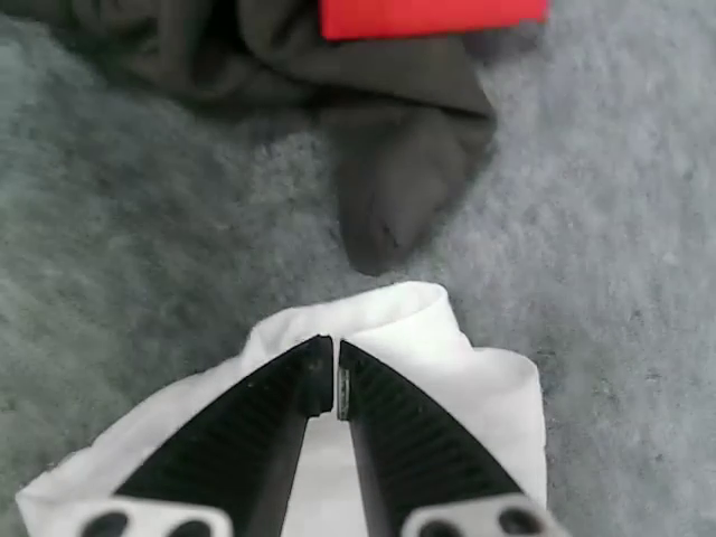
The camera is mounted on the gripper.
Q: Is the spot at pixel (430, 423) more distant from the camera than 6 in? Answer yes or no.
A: No.
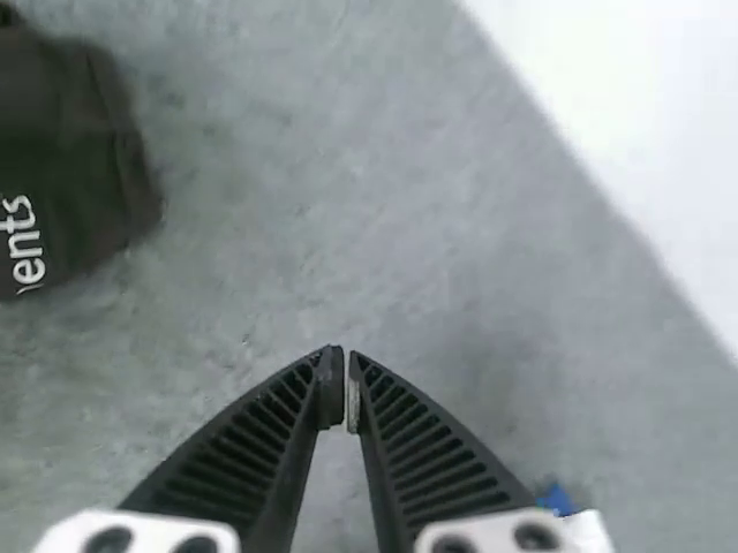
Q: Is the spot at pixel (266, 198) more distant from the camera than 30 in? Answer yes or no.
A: No.
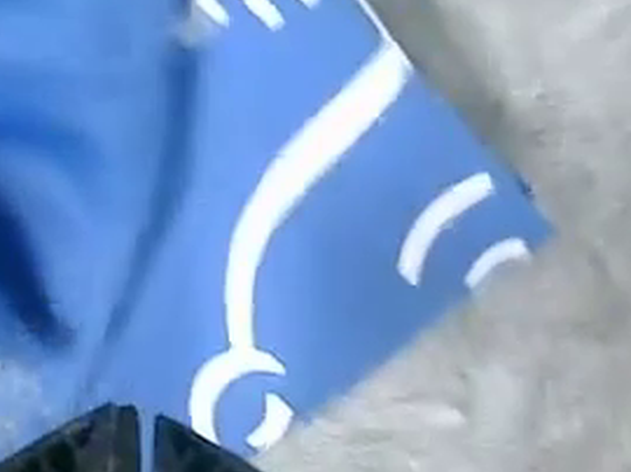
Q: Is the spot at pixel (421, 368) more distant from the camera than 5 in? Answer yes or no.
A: Yes.
